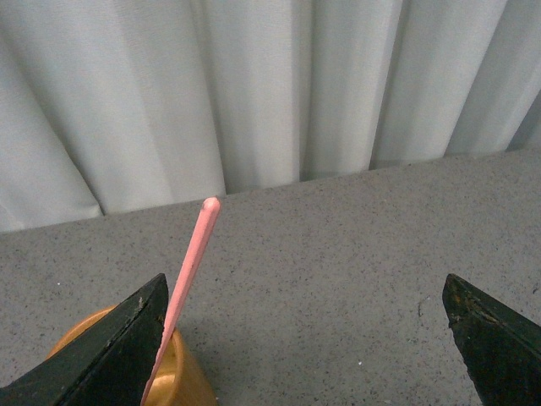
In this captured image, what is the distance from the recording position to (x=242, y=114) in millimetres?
435

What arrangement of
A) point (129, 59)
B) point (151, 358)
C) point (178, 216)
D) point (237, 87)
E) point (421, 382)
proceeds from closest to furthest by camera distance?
point (151, 358), point (421, 382), point (129, 59), point (237, 87), point (178, 216)

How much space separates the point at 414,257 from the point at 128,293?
324mm

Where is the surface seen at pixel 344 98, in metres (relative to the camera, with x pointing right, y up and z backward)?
(0.099, 0.146, -0.451)

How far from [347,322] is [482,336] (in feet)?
0.872

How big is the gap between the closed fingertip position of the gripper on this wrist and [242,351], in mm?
247

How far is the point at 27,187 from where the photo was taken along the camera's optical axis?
15.48 inches

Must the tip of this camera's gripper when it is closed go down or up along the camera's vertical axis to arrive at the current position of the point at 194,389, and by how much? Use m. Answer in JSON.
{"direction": "down", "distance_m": 0.090}

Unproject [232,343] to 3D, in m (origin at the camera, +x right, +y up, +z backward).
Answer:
(-0.037, -0.131, -0.322)

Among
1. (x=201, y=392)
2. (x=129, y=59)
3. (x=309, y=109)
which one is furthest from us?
(x=309, y=109)

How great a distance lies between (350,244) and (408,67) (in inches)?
10.46

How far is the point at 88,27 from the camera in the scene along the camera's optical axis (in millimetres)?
305

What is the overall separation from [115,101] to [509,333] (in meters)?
0.385

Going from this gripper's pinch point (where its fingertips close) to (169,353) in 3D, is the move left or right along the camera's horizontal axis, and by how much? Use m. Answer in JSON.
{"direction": "left", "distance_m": 0.071}

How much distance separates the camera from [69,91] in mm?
358

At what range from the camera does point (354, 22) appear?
0.385m

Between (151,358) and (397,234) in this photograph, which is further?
(397,234)

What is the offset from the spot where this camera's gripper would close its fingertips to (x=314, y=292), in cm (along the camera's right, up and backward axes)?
(3.8, -6.8, -25.9)

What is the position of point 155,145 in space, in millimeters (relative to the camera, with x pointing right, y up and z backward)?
(-134, 72, -394)

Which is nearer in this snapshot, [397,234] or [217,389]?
[217,389]

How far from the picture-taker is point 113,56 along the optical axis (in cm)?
32.0

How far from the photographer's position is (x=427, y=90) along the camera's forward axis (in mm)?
467

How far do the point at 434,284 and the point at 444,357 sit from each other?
0.260 ft

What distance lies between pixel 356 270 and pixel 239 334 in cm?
14.6

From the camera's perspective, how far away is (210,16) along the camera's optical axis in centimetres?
36.1

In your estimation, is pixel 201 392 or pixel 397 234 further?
pixel 397 234

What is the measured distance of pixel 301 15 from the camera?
1.191 feet
